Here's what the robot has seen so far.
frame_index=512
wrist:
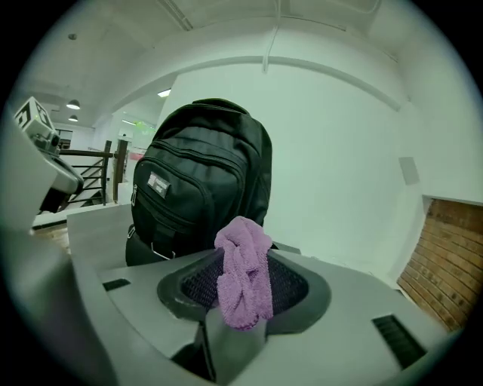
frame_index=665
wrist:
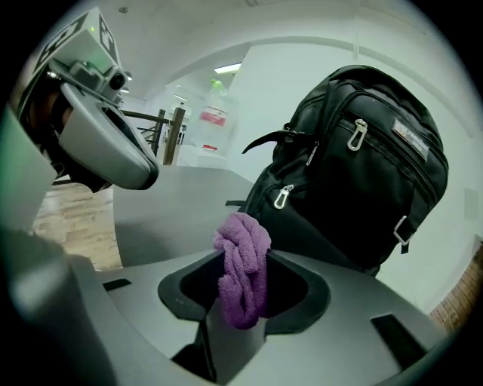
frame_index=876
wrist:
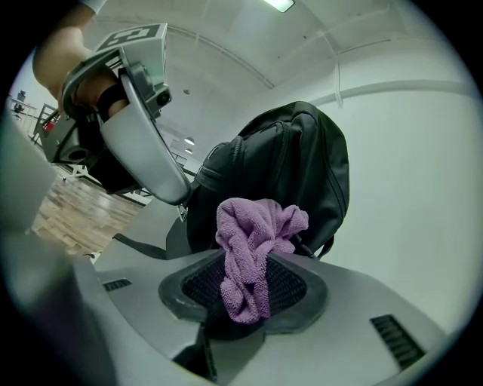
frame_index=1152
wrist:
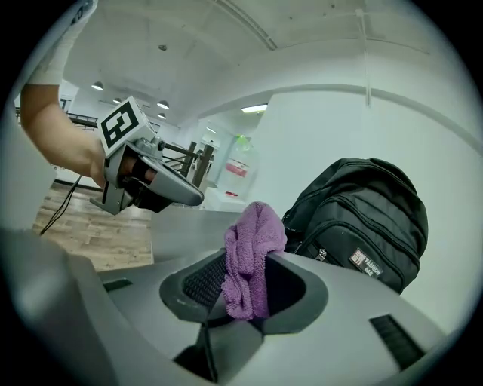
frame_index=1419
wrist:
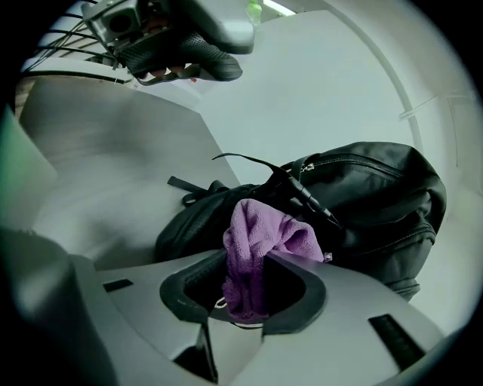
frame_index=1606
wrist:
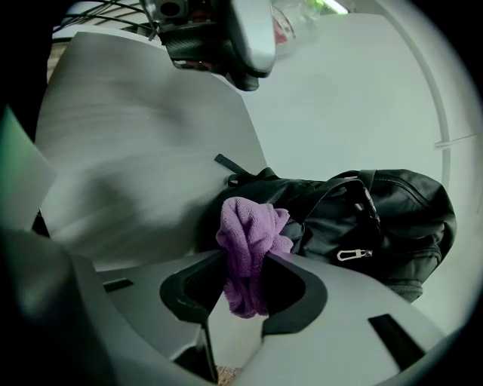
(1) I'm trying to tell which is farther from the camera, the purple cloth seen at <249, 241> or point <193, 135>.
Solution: Point <193, 135>.
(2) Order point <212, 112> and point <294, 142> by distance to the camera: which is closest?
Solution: Point <212, 112>.
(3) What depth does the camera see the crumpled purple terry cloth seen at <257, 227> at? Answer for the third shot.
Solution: 10.5 centimetres.
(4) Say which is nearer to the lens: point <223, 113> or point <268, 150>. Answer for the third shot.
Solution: Point <268, 150>.
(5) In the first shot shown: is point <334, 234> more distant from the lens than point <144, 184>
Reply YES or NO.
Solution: YES.
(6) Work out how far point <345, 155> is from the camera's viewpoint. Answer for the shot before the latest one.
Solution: 10.2 centimetres.
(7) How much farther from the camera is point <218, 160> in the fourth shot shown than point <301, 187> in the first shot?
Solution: 387.6 centimetres.
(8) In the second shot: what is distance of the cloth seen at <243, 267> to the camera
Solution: 8.3 centimetres.
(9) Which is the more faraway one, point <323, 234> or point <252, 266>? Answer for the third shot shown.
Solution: Point <323, 234>.
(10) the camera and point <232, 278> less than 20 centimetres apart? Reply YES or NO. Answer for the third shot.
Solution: YES.
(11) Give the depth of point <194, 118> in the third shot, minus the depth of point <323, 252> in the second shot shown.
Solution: 343.5 centimetres.
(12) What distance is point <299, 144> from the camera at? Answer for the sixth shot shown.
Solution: 57.6 centimetres.
